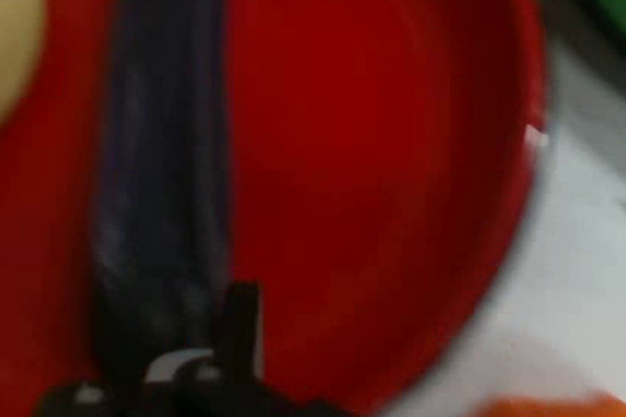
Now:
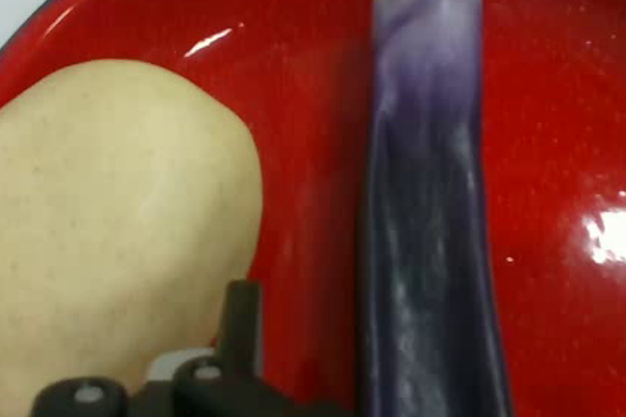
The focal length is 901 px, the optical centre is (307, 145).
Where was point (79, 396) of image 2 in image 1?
on the gripper
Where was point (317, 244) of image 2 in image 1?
[98, 48]
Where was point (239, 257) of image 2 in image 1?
[16, 45]
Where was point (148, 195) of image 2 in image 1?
out of view
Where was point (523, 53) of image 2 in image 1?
out of view
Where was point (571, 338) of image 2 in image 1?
[292, 123]
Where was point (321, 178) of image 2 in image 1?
out of view
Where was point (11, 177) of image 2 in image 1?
out of view
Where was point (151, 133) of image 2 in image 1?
out of view
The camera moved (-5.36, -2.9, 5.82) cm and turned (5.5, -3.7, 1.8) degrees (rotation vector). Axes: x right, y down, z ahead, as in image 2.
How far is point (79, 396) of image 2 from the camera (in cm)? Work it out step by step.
In image 1: it moves with the camera, so can't triangulate
Depth ≈ 12.0 cm
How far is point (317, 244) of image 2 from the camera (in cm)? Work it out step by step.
In image 1: (98, 48)
Lens distortion: small
With the camera's turn undone = (98, 48) rotated by (-5.5, 3.7, -1.8) degrees = (158, 141)
Disparity in x = 158 - 317 = -159 px
Pixels from centre = 158 - 307 = -149 px
Depth = (focal length · move right - pixels from centre · move ahead) / disparity = (901 · (-5.36) - (-149) · 5.82) / (-159) = (-4829.36 - (-867.18)) / (-159) = -3962.18 / (-159) = 24.9 cm
